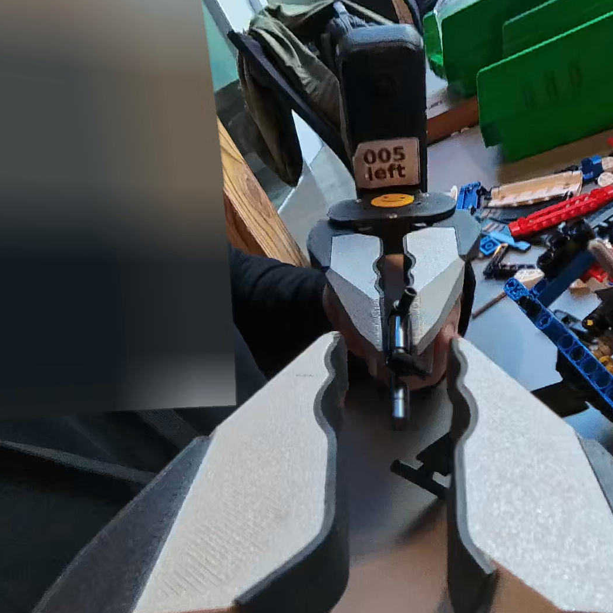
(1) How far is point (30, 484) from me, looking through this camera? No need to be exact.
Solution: 23cm.
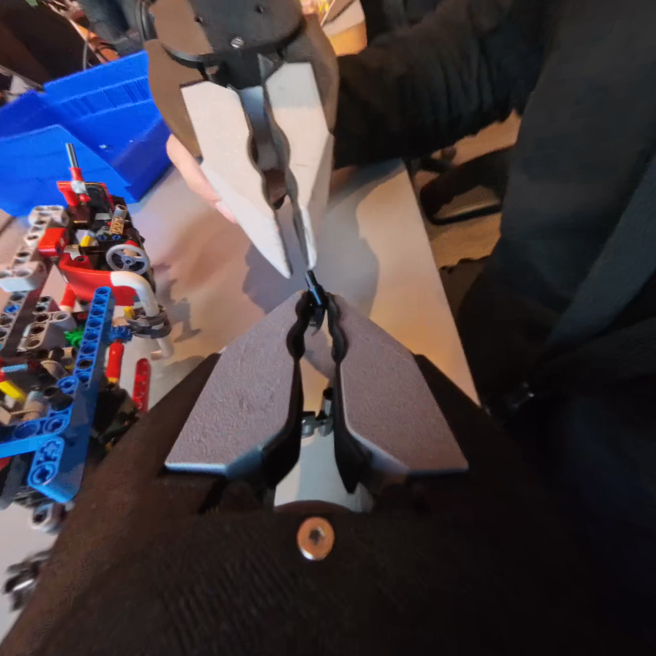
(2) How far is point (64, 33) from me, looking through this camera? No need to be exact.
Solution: 226cm.
